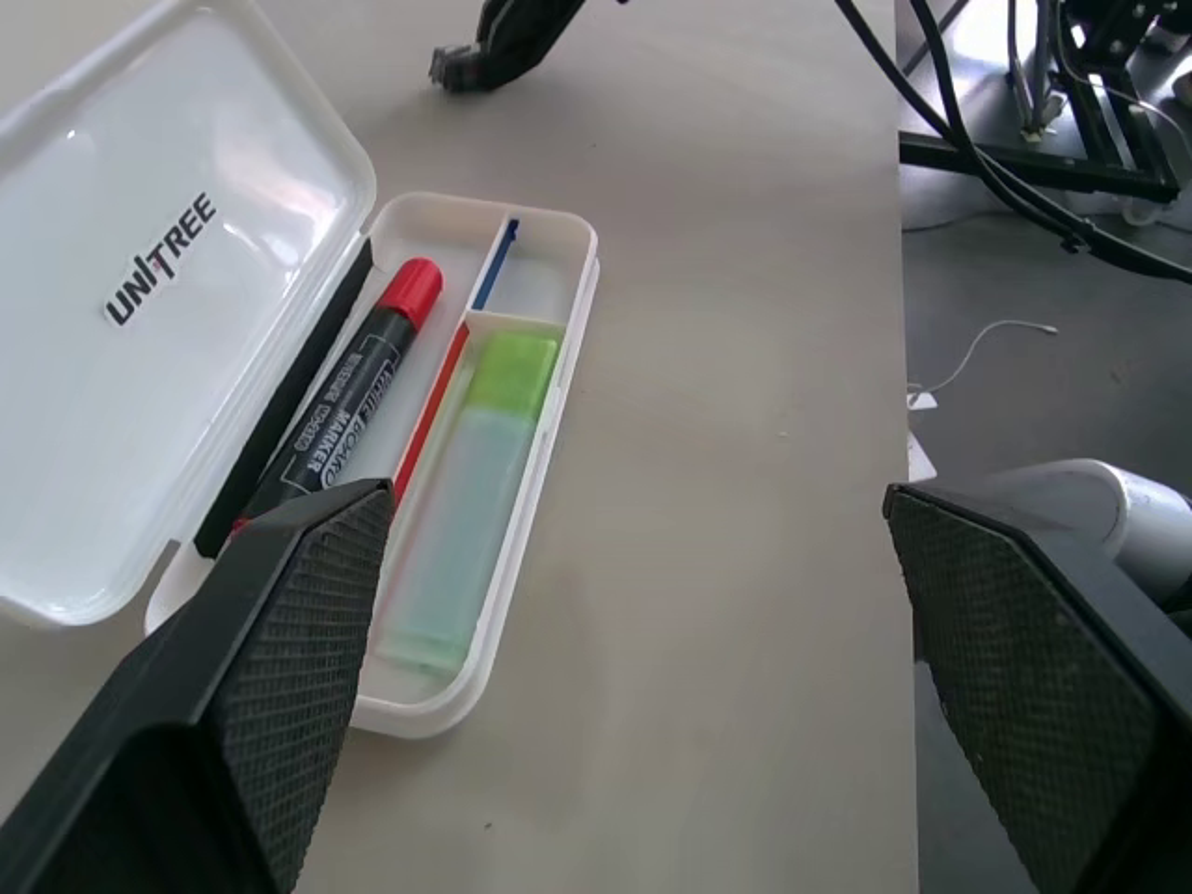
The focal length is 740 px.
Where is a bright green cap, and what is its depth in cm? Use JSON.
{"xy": [511, 380], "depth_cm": 25.2}
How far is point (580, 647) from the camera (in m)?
0.20
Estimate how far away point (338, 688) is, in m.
0.08
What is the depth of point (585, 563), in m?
0.21
